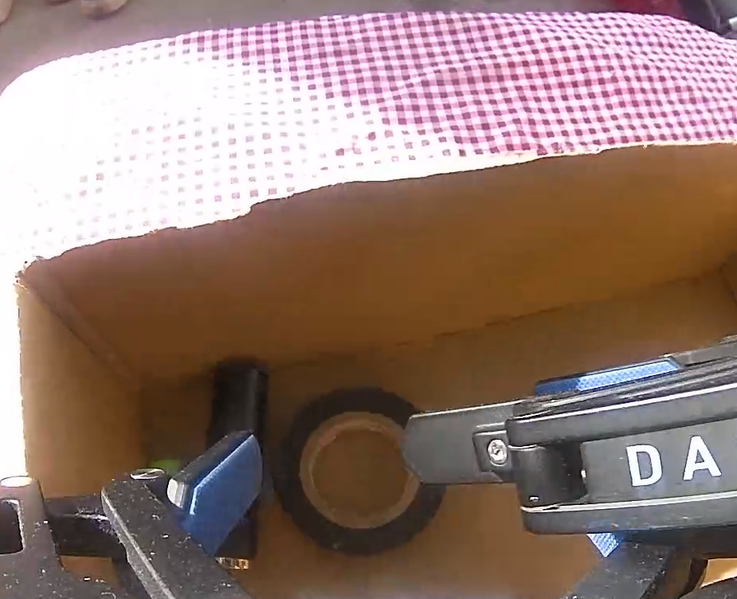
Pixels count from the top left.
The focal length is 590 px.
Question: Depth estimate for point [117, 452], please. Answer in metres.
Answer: About 0.195 m.

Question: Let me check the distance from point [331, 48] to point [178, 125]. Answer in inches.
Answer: Looks like 4.1 in.

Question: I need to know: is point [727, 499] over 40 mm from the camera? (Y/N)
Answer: Y

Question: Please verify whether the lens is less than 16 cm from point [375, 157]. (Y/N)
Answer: N

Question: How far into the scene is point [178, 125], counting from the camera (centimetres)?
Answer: It's about 30.6 cm away.

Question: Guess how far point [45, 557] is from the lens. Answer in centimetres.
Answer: 6.8 cm from the camera.

